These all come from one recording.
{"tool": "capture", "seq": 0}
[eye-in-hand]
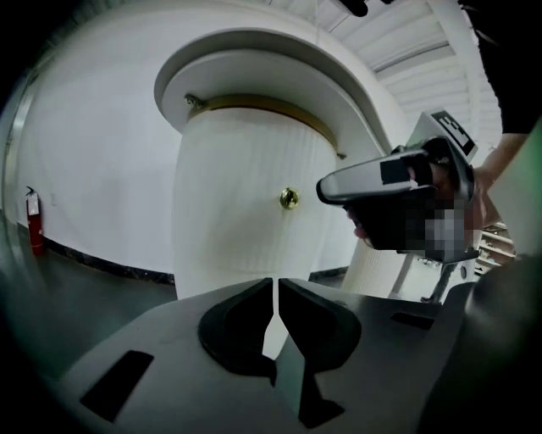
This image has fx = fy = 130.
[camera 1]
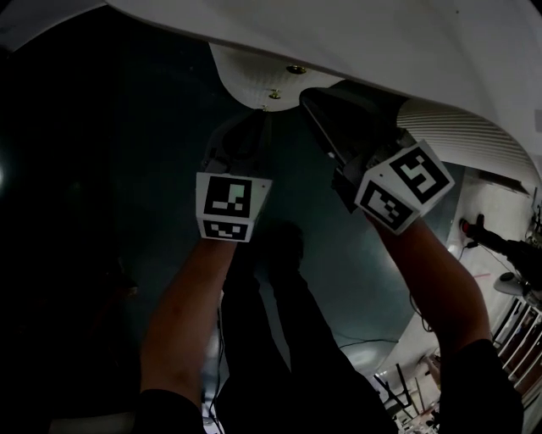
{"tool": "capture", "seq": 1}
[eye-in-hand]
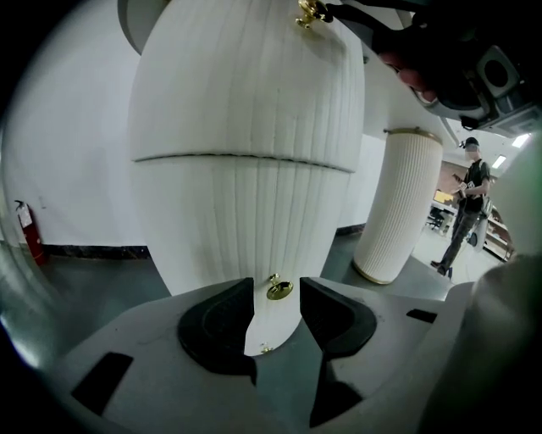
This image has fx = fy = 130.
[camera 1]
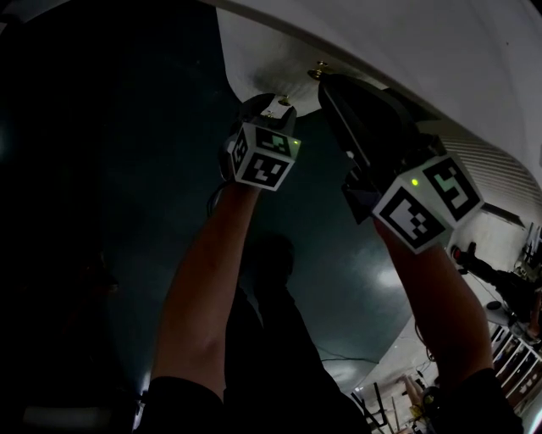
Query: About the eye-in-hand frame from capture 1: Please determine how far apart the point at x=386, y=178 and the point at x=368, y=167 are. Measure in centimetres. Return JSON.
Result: {"estimate_cm": 42.3}
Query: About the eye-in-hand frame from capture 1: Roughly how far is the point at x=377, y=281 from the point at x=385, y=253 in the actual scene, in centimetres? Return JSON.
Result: {"estimate_cm": 16.2}
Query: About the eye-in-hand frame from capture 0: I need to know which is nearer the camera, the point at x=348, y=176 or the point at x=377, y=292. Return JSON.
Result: {"estimate": "point at x=348, y=176"}
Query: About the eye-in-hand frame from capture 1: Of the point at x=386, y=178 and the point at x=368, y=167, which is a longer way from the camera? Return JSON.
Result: {"estimate": "point at x=368, y=167"}
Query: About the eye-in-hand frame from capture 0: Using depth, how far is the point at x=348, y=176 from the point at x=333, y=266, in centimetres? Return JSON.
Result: {"estimate_cm": 117.0}
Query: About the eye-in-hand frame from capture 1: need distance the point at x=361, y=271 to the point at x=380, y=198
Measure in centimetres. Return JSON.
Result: {"estimate_cm": 39.7}
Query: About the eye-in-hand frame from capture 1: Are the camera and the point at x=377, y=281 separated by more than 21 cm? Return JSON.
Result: {"estimate": true}
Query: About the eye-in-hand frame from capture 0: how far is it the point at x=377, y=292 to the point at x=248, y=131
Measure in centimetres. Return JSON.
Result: {"estimate_cm": 87.6}
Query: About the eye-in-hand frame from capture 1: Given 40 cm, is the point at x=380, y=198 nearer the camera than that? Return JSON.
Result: {"estimate": false}
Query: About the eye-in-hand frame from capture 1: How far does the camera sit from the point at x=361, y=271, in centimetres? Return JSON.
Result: {"estimate_cm": 58.5}
